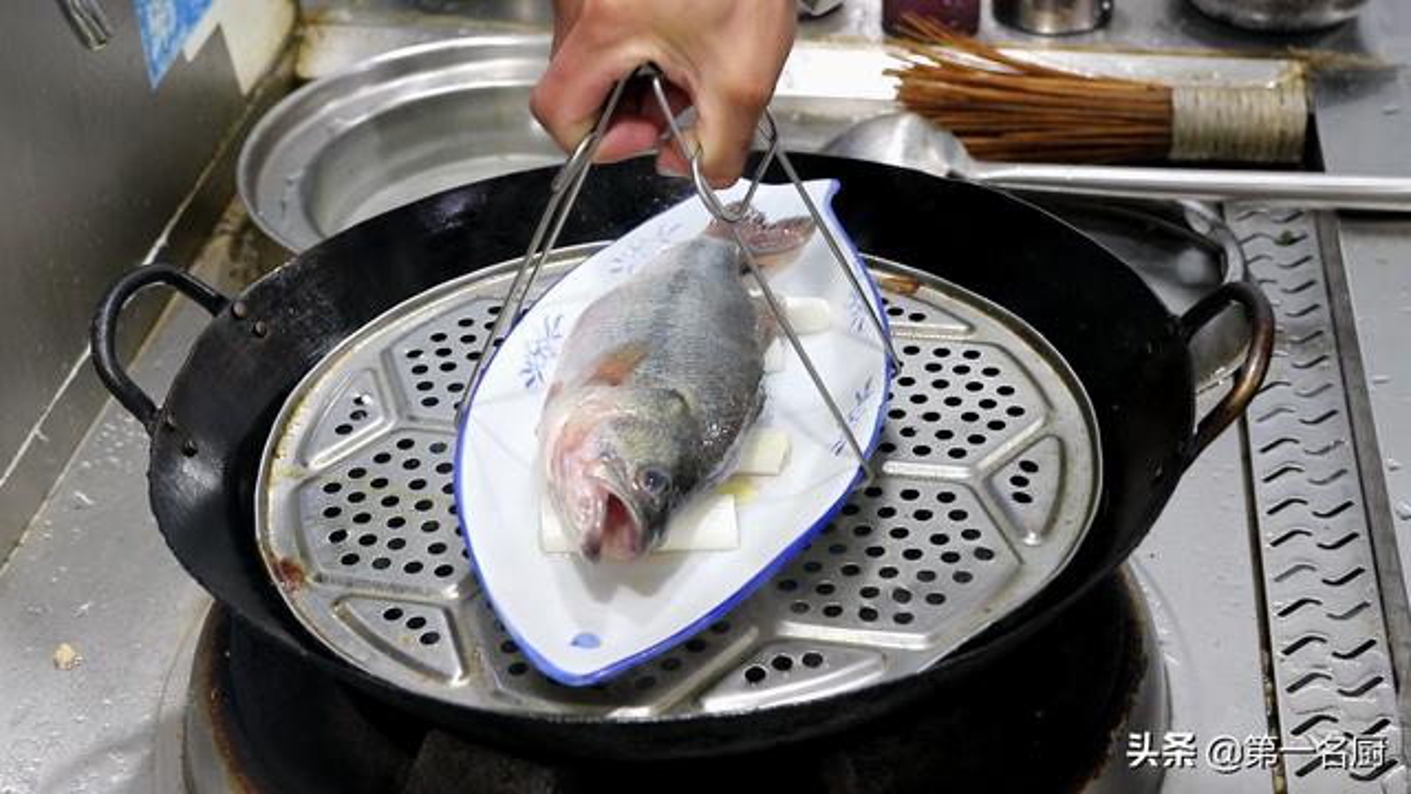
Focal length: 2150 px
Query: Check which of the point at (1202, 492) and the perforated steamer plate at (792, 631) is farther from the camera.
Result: The point at (1202, 492)
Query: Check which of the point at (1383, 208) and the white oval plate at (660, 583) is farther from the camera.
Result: The point at (1383, 208)
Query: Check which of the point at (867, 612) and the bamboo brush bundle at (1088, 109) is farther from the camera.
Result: The bamboo brush bundle at (1088, 109)
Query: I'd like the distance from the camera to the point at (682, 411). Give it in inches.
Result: Around 34.1 inches
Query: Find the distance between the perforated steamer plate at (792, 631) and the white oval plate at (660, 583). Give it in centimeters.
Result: Around 5.9 centimeters
